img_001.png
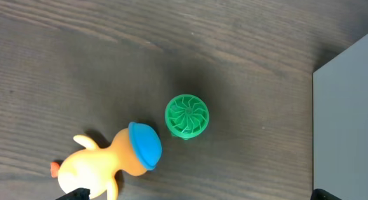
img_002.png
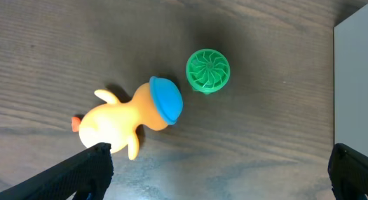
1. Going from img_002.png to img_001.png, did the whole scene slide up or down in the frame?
down
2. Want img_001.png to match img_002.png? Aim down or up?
down
